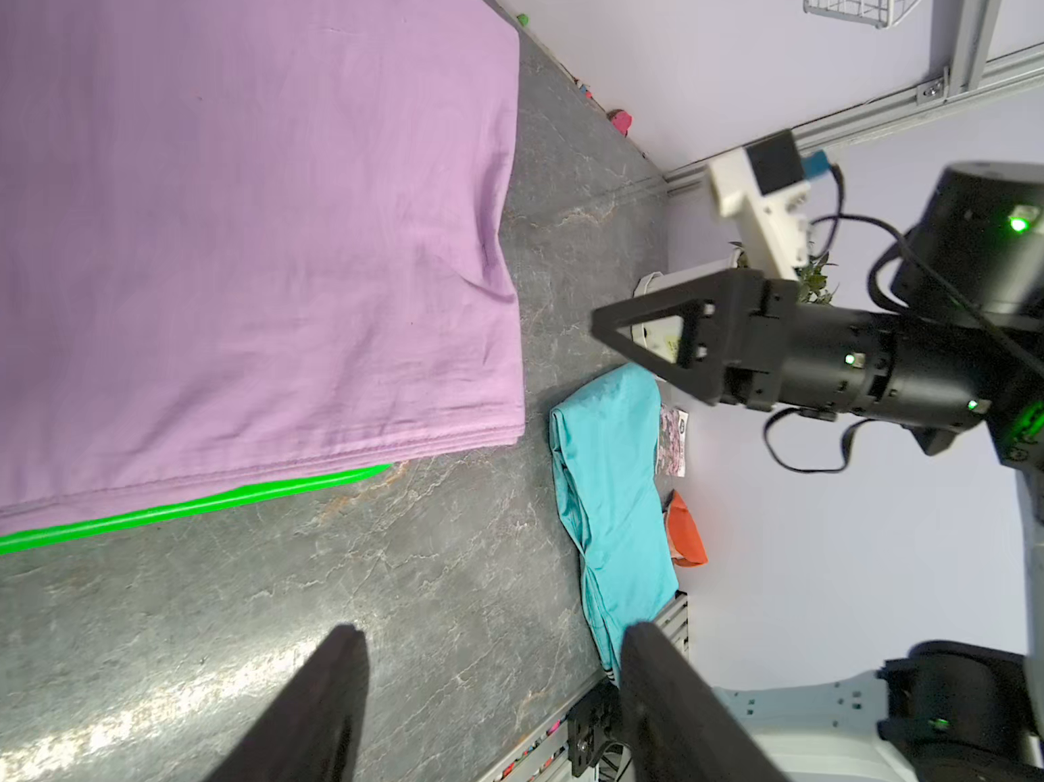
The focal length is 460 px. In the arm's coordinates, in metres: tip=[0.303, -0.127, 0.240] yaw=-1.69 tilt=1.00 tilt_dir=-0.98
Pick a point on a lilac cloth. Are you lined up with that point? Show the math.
Lilac cloth: at (173, 289)
Spot straight below the gripper: (159, 525)
Error right in the image ≈ -0.027 m, after correcting for the viewing angle (in raw pixels, the point is right of the landing spot)
Error up in the image ≈ 0.092 m
Image right, in the arm's axes = (cos(yaw), sin(yaw)) = (cos(-1.69), sin(-1.69)) = (-0.119, -0.993)
Image up, in the arm's axes = (-sin(yaw), cos(yaw)) = (0.993, -0.119)
Move = error right × image right + error up × image up = -0.027 × (-0.119, -0.993) + 0.092 × (0.993, -0.119) = (0.095, 0.016) m
New position = tip + move = (0.303, -0.127) + (0.095, 0.016) = (0.398, -0.111) m
Length of the move = √(0.095² + 0.016²) = 0.096 m
Lined up (within 0.02 m)? 0.096 ≥ 0.02, so no
